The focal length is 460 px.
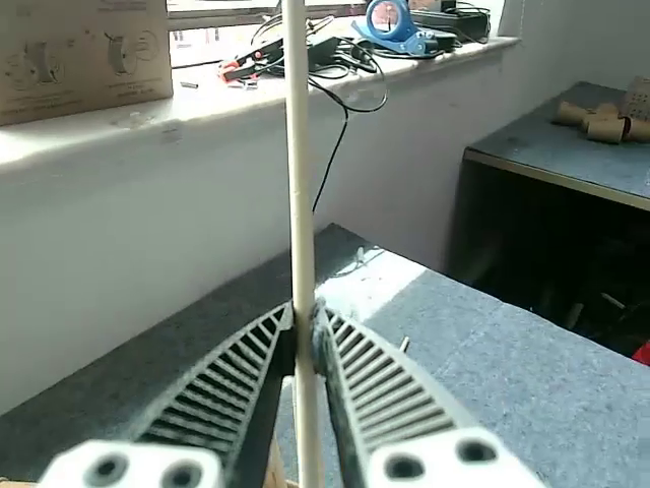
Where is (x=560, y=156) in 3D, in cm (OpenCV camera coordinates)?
(61.9, -23.2, 121.7)

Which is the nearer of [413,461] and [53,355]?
[413,461]

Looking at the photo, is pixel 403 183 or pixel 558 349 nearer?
pixel 558 349

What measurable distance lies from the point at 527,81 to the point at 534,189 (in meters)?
0.380

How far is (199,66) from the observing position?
0.628m

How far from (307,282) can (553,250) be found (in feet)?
5.645

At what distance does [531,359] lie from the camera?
21.67 inches

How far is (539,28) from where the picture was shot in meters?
1.299

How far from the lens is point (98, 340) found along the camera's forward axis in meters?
0.515

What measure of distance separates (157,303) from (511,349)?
43.7 cm

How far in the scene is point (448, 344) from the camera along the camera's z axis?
22.39 inches

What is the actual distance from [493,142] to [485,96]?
0.517 ft

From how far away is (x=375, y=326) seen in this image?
1.937 ft

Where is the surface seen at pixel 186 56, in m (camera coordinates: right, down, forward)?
(-0.202, -0.271, 0.667)

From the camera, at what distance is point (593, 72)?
1.743 meters

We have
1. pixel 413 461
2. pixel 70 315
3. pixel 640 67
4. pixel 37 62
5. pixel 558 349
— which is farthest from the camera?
pixel 640 67

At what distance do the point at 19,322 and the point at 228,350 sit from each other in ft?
1.388

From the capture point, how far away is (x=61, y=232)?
17.00 inches

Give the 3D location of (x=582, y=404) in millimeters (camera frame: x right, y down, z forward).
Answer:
(278, 173, 498)

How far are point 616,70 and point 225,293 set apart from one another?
1773 mm

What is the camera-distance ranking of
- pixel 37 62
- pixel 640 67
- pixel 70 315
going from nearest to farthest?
1. pixel 37 62
2. pixel 70 315
3. pixel 640 67

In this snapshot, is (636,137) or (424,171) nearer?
(424,171)

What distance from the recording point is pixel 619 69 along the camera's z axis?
169.5 centimetres
